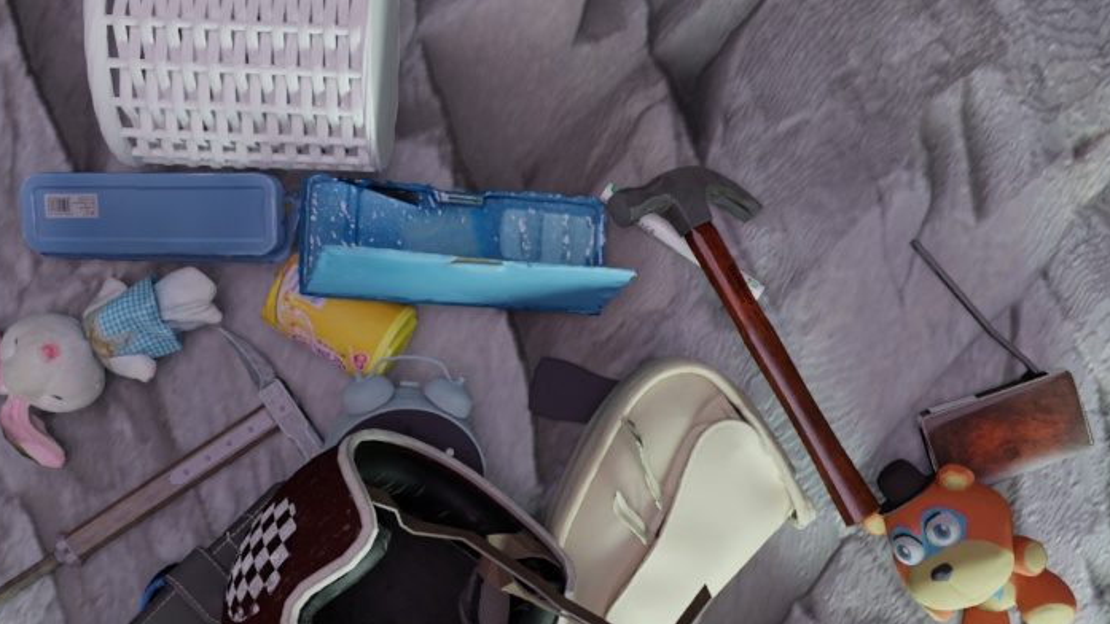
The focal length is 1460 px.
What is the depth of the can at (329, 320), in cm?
111.0
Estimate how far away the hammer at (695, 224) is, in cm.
109.7
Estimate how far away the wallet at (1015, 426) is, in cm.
113.9
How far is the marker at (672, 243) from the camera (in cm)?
113.9
